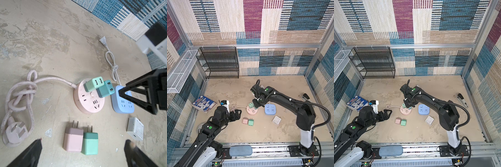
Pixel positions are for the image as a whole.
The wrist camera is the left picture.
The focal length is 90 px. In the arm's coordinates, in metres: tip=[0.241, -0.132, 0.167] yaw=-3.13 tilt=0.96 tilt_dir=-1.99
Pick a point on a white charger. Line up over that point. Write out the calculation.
White charger: at (135, 128)
Where the gripper would land: (47, 126)
Error right in the image ≈ 0.302 m
Error up in the image ≈ -0.016 m
Image right, in the arm's axes = (cos(yaw), sin(yaw)) = (cos(-3.13), sin(-3.13)) = (-1.000, -0.012)
Image up, in the arm's axes = (-sin(yaw), cos(yaw)) = (0.012, -1.000)
Move = error right × image right + error up × image up = 0.302 × (-1.000, -0.012) + (-0.016) × (0.012, -1.000) = (-0.302, 0.012) m
Target = tip + move = (0.241, -0.132) + (-0.302, 0.012) = (-0.061, -0.120) m
Distance to move = √((-0.302)² + 0.012²) = 0.302 m
Lined up to begin with (within 0.02 m)? 0.302 ≥ 0.02, so no
